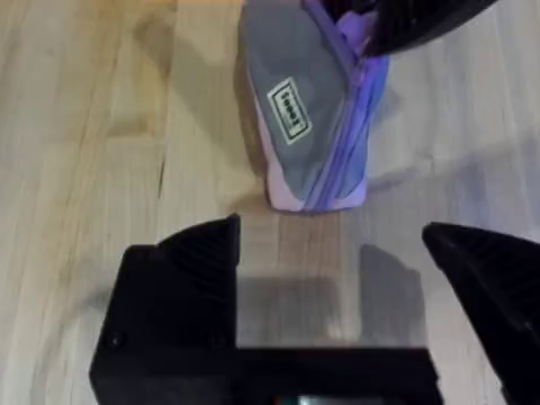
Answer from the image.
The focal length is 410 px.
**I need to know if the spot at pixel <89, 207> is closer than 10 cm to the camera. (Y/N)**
N

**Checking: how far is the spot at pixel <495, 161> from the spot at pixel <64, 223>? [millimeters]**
It's about 335 mm.

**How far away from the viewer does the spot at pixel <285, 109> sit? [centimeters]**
27.2 cm, roughly.

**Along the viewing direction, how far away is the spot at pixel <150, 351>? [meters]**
Approximately 0.117 m.

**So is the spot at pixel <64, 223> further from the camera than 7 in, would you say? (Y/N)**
Y

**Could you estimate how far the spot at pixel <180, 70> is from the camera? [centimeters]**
That's 34.1 cm.

